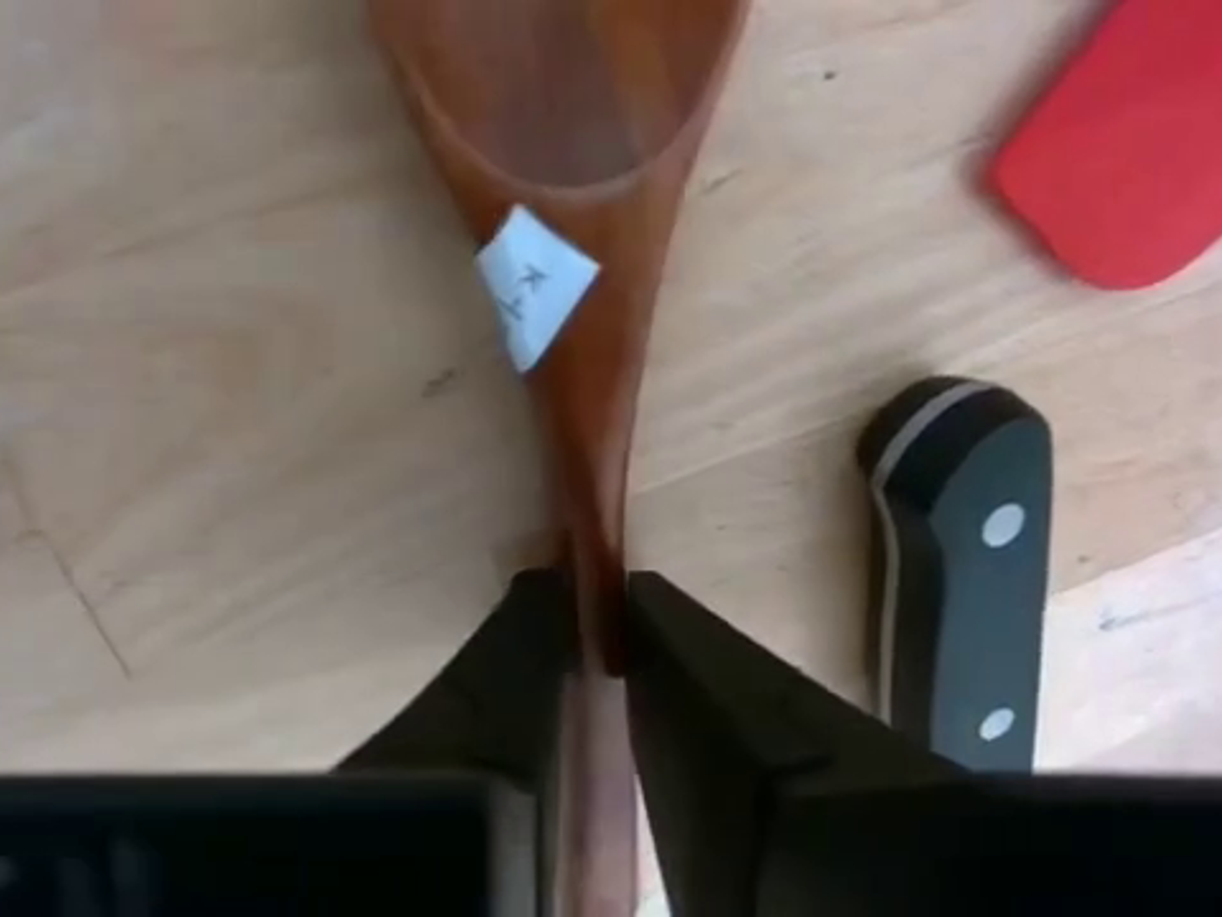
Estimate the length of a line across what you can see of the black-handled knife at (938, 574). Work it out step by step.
Actual span ≈ 2.0 cm
Opposite edges: (874, 574), (1047, 574)
Span in the image = 1047 − 874 = 173 px
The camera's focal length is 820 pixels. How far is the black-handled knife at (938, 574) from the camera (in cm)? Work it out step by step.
Depth = focal length × actual span / span in the image = 820 × 2.0 / 173 = 9.5 cm
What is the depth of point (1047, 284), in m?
0.089
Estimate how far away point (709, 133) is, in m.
0.077
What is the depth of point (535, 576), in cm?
9.0
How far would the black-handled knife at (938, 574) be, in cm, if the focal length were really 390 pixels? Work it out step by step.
Depth = focal length × actual span / span in the image = 390 × 2.0 / 173 = 4.5 cm
